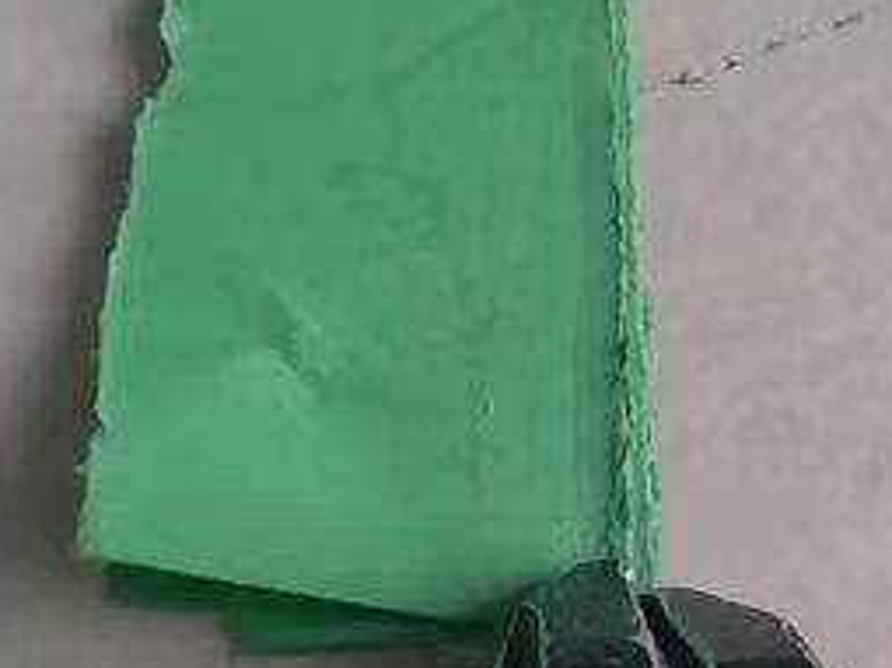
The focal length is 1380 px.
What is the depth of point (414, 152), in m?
0.117
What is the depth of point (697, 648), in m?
0.087
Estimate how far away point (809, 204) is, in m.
0.120
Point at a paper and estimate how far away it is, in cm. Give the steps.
Pixel: (376, 396)
Endpoints: (141, 124), (631, 124)
Apparent size = 631 - 141 = 490 px
Physical size ≈ 4.2 cm
Distance from the camera = focal length × physical size / apparent size = 1380 × 4.2 / 490 = 11.8 cm
